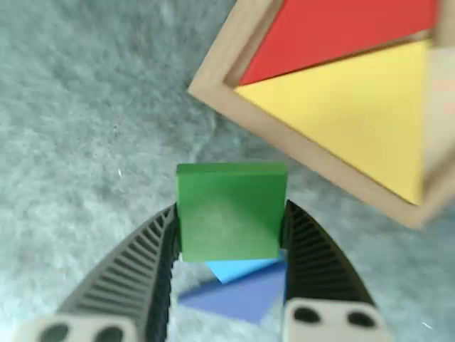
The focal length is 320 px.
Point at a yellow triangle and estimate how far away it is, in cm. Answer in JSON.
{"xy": [357, 105], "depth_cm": 11.9}
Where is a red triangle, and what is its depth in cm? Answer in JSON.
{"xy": [375, 21], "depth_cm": 10.2}
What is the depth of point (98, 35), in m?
0.115
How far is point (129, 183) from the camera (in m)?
0.154
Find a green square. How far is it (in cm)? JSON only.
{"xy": [229, 203], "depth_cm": 11.4}
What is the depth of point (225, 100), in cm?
11.9
